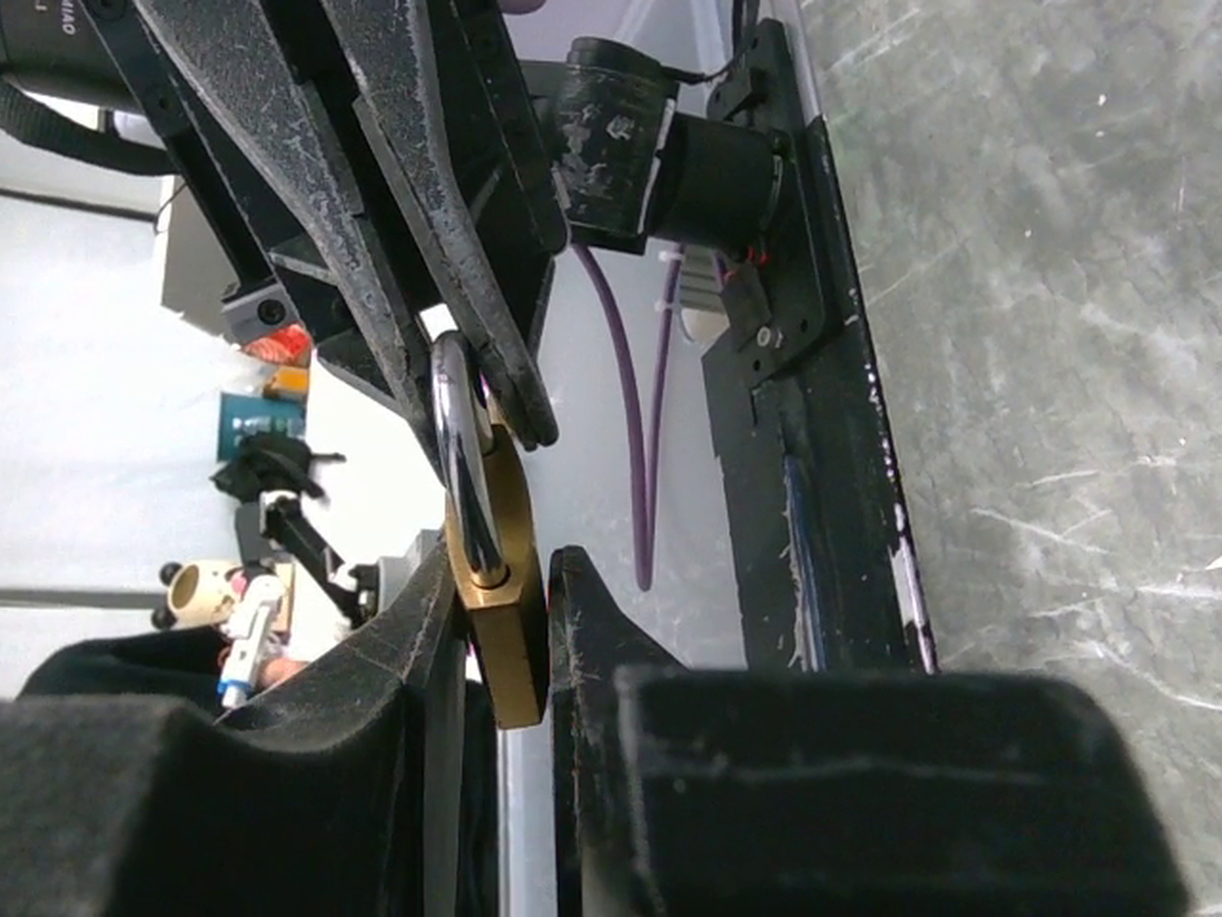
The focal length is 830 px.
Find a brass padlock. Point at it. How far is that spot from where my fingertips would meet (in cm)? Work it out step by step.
Where the fingertips would meet: at (519, 558), depth: about 14.9 cm
Brass padlock: at (487, 497), depth: about 11.4 cm
Forward = object depth - fingertip depth = 11.4 - 14.9 = -3.5 cm
Right of the fingertips: about -0.3 cm
Down from the fingertips: about -1.3 cm
Straight-line distance = sqrt(forward^2 + right^2 + down^2) = sqrt((-3.5)^2 + (-0.3)^2 + (-1.3)^2) = 3.7 cm
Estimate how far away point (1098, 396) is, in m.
0.255
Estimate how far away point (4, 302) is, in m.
2.806
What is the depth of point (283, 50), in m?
0.127
